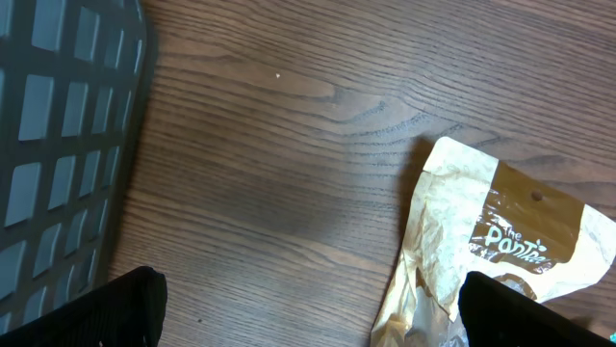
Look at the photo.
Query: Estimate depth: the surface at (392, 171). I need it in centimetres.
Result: Approx. 24.6cm.
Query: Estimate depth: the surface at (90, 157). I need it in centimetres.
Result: Approx. 17.2cm.
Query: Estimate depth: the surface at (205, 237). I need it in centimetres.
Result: Approx. 25.6cm.
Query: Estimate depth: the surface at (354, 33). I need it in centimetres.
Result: Approx. 23.1cm.
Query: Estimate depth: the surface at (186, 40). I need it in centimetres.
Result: Approx. 23.3cm.
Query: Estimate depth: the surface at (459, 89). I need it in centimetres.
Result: Approx. 23.6cm.
